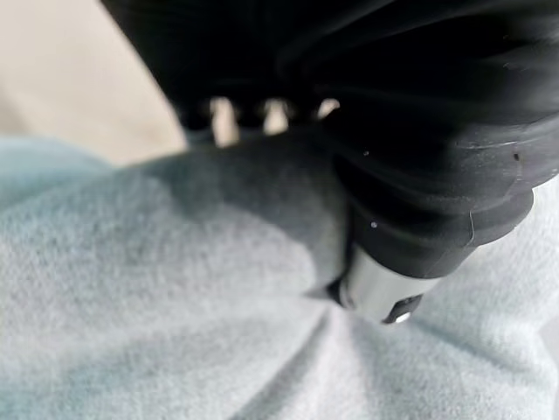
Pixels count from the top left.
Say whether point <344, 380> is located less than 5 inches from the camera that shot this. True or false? true
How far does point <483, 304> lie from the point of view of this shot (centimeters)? 9.2 centimeters
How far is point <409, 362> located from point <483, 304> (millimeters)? 32 millimeters
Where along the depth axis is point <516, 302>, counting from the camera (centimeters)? 9.1 centimeters
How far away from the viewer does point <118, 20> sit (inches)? 2.6 inches
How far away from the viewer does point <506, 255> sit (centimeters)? 8.6 centimeters
